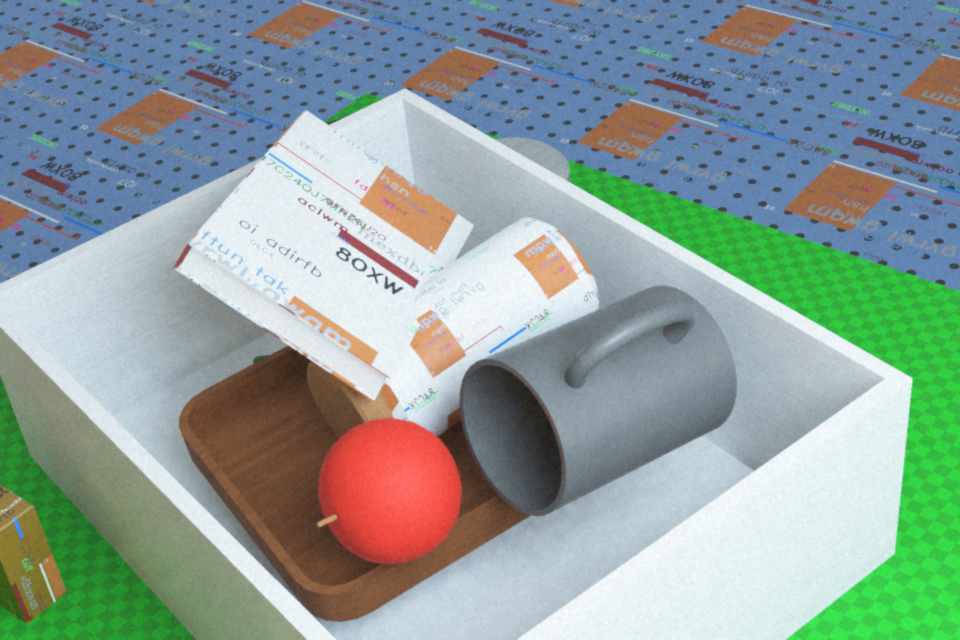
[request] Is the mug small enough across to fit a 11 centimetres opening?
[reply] Yep.
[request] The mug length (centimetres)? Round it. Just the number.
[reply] 14
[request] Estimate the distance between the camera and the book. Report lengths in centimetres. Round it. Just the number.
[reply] 82
